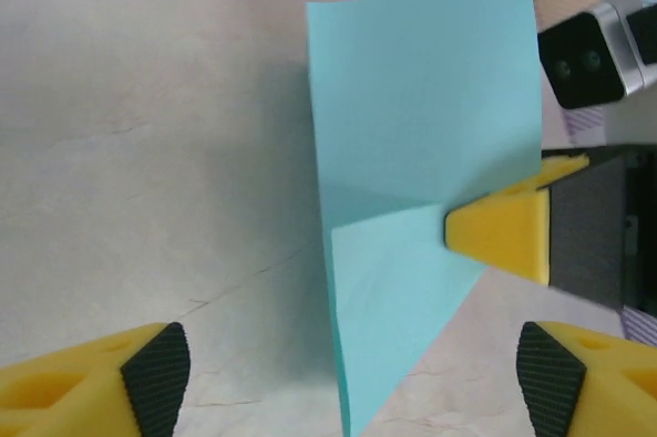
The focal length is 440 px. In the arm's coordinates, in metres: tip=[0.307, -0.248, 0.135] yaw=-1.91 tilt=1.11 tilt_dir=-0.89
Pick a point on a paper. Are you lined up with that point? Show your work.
Paper: pixel (427, 76)
Spot straight below the gripper: (138, 356)
Offset right in the picture ≈ 0.050 m
Offset up in the picture ≈ 0.101 m
Picture right, in the arm's axes = (cos(yaw), sin(yaw)) = (cos(-1.91), sin(-1.91)) = (-0.333, -0.943)
Picture up, in the arm's axes = (-sin(yaw), cos(yaw)) = (0.943, -0.333)
Move = offset right * picture right + offset up * picture up = 0.050 * (-0.333, -0.943) + 0.101 * (0.943, -0.333) = (0.079, -0.081) m
Goal = tip + move = (0.307, -0.248) + (0.079, -0.081) = (0.386, -0.329) m
Length of the move = sqrt(0.079^2 + (-0.081)^2) = 0.113 m
Lined up (within 0.02 m)? 0.113 >= 0.02, so no
